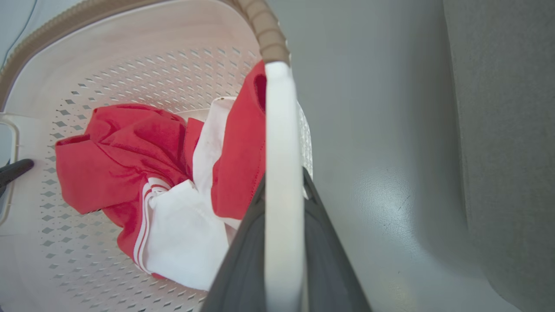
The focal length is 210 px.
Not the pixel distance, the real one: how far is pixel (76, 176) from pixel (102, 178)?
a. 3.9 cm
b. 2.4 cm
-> b.
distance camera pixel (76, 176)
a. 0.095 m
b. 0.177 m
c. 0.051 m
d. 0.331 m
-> b.
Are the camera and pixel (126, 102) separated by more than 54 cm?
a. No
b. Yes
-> a.
